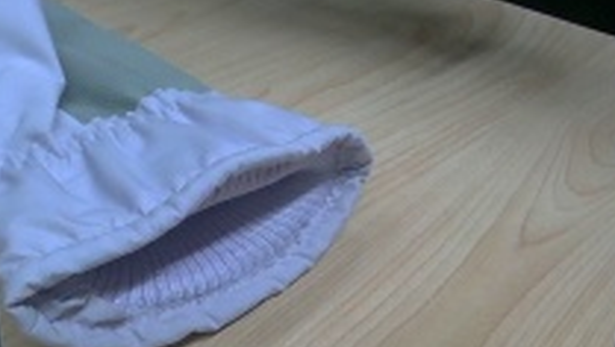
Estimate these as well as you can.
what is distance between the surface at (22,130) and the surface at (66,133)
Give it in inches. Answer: Approximately 0.5 in.
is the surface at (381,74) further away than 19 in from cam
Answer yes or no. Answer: No.
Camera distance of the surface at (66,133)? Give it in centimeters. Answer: Approximately 18.1 cm.
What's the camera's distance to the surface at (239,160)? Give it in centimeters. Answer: Approximately 16.4 cm.
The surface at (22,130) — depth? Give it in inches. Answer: Approximately 7.1 in.
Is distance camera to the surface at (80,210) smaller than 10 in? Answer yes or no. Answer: Yes.
